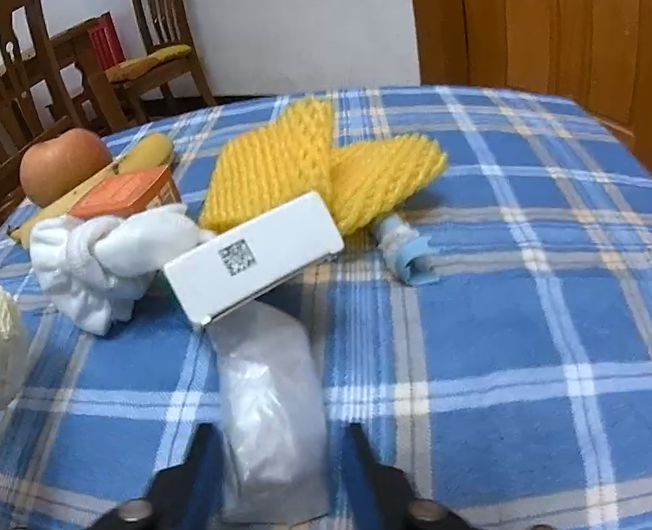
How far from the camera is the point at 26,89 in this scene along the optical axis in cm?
73.1

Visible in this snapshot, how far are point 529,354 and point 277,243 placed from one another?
10.2 centimetres

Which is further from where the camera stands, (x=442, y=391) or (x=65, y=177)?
(x=65, y=177)

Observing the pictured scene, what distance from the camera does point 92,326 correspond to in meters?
0.16

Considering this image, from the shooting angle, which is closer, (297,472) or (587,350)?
(297,472)

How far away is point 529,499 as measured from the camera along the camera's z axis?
0.10 m

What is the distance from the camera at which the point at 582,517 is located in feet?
0.30

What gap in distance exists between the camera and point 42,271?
148mm

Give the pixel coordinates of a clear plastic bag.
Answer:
[273, 403]

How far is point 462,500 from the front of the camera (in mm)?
103

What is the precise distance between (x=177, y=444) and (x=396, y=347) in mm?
89

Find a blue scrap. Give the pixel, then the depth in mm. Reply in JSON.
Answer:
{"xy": [406, 254], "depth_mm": 162}

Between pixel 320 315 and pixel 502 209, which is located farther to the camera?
pixel 502 209

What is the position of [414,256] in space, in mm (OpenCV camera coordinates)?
(35, -4, 160)

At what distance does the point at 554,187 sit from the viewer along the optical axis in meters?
0.22

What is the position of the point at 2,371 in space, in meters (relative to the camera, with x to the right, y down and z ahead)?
(-0.124, 0.036, 0.115)

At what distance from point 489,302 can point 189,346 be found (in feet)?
0.41

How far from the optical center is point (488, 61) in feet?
4.25

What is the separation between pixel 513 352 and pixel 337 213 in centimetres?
8.8
